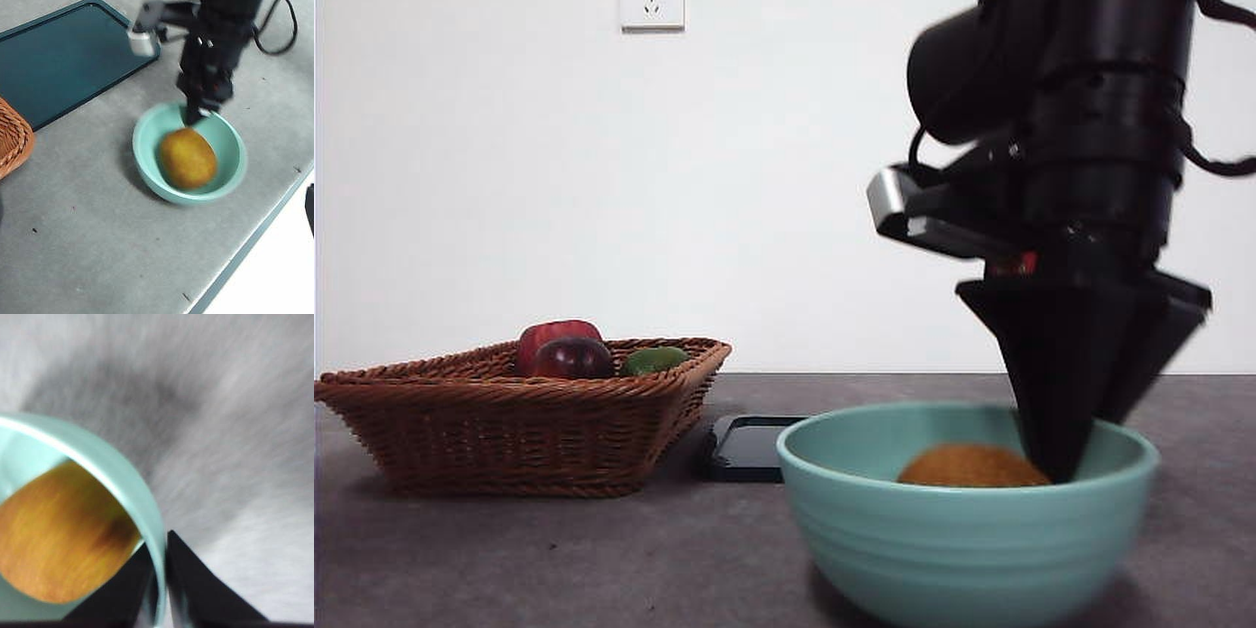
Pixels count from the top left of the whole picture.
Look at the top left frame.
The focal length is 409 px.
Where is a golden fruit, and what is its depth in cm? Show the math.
Position in the image: (186, 156)
Edge pixels: (163, 168), (212, 149)
Apparent size = √((212 - 163)² + (168 - 149)²) = 53 px
Actual size ≈ 6.0 cm
Distance from the camera = focal length · actual size / apparent size = 409 · 6.0 / 53 = 46.3 cm
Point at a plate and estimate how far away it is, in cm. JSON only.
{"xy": [54, 58], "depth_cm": 56.0}
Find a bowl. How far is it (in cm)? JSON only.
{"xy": [230, 170], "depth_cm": 44.4}
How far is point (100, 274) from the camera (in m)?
0.386
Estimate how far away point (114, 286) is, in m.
0.381
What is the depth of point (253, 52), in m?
0.662
